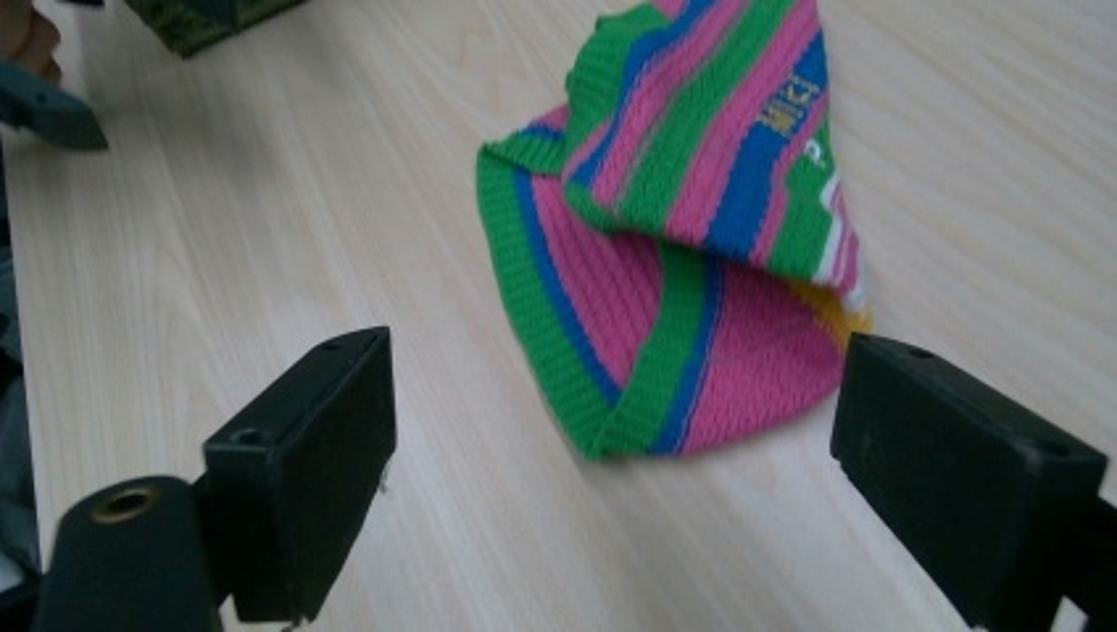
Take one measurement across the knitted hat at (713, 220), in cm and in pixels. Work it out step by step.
True size ≈ 13.3 cm
Endpoints: (494, 258), (840, 199)
Apparent size = √((840 − 494)² + (258 − 199)²) = 351 px
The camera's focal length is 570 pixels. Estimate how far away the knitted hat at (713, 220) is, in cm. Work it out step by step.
Depth = focal length × true size / apparent size = 570 × 13.3 / 351 = 21.6 cm
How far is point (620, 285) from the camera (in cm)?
21.7
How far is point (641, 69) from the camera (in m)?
0.202
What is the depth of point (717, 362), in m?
0.194
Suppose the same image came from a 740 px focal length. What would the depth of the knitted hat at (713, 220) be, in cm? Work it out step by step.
Depth = focal length × true size / apparent size = 740 × 13.3 / 351 = 28.0 cm
